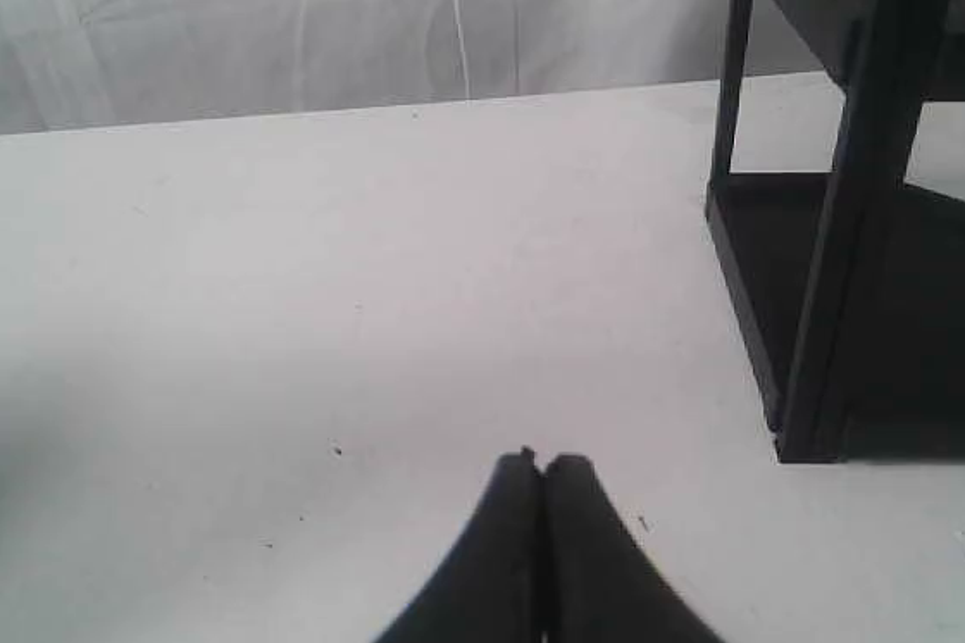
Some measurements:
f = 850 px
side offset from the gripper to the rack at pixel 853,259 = Right by 112 millimetres.
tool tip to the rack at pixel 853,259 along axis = 184 millimetres.
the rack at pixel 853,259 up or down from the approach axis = Down.
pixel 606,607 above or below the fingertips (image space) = Below.
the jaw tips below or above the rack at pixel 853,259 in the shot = Below.
